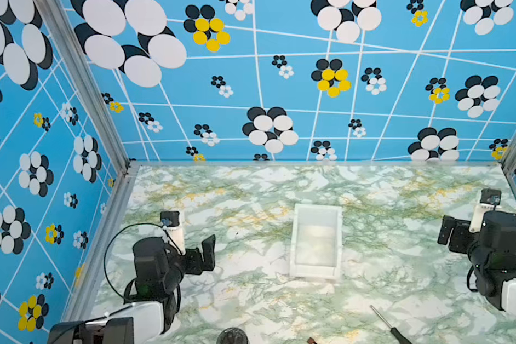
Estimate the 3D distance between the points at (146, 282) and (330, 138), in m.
0.704
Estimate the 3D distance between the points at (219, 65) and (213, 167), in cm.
31.8
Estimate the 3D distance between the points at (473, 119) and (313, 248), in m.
0.575
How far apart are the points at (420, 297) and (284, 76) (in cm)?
64.5
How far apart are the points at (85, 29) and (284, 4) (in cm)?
46.7
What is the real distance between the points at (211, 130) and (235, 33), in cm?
31.5
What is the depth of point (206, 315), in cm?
92.4
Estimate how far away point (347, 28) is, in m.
0.948
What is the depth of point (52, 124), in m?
0.919
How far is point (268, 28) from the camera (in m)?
0.947
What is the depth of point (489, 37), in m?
0.952
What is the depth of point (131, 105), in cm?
111.5
